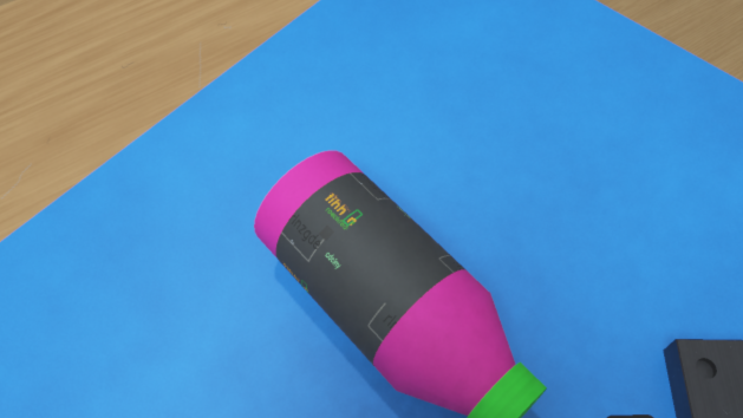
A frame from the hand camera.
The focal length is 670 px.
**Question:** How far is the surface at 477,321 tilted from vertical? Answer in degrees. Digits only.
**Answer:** 55

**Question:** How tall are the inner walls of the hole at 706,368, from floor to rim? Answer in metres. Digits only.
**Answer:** 0.004

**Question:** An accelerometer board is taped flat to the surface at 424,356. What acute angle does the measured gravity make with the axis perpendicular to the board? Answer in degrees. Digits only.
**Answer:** 43

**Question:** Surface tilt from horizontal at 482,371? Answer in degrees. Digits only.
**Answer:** 28

